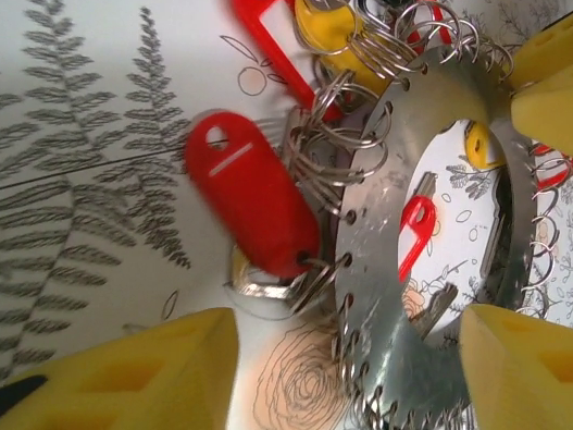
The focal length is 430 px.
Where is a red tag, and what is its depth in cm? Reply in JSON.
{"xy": [245, 182], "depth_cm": 10.7}
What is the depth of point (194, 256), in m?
0.104
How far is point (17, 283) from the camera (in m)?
0.082
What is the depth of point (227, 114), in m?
0.108
